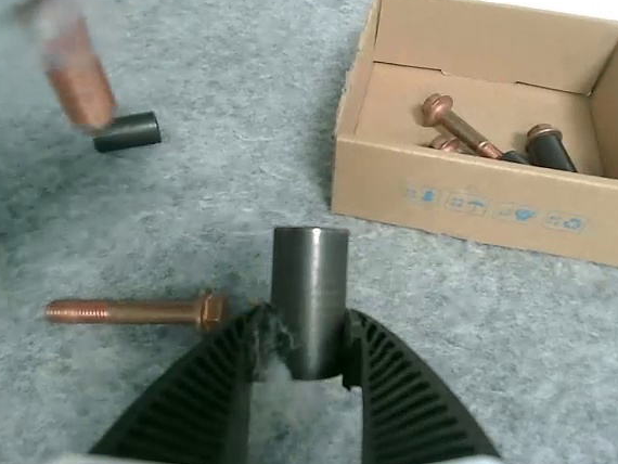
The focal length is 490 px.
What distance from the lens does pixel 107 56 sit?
13.09 inches

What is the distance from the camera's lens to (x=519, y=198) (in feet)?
0.694

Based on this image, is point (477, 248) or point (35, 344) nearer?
point (35, 344)

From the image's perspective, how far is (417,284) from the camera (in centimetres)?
22.1

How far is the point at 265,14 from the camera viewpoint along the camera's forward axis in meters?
0.378

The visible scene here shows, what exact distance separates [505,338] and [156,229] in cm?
16.7

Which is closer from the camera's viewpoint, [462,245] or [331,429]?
[331,429]

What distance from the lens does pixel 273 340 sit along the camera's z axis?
0.120 meters

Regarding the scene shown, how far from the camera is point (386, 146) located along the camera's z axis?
20.7 centimetres

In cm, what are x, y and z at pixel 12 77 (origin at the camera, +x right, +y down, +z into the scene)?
(-18.5, -9.7, 31.4)

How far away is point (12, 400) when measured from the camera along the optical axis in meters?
0.186

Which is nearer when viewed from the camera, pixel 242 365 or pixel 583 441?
pixel 242 365

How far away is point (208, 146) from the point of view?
0.914ft

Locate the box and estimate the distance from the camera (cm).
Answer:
(493, 200), 21.5 cm

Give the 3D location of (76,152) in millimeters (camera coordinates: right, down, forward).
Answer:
(-126, -43, 272)

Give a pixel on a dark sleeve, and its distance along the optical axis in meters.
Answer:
(311, 298), 0.123 meters

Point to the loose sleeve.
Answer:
(128, 132)

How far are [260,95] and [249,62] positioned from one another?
3.9 centimetres

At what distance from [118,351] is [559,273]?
0.650 ft

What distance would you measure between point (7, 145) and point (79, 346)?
5.48 inches
